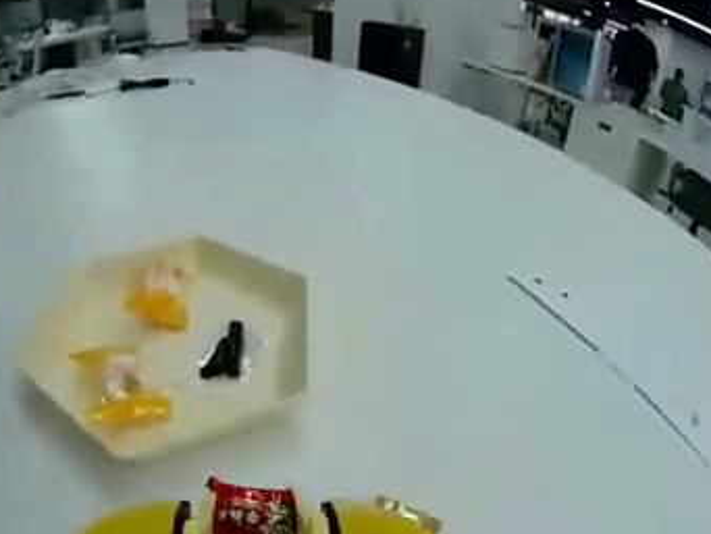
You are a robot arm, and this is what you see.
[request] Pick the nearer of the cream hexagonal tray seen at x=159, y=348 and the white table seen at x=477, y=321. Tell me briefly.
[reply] That's the cream hexagonal tray.
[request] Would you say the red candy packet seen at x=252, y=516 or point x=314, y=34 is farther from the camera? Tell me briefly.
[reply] It would be point x=314, y=34.
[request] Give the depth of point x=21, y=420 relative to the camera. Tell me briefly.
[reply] I'd estimate 0.222 m.
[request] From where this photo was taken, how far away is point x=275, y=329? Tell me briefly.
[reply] Roughly 0.329 m.
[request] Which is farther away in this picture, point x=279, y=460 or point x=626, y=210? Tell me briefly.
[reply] I'd go with point x=626, y=210.
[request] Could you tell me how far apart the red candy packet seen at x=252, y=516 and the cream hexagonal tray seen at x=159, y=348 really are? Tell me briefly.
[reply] Approximately 0.218 m.
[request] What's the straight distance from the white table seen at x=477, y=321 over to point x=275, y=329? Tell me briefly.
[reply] The distance is about 0.181 m.
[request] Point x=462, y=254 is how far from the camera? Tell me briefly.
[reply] I'd estimate 0.479 m.
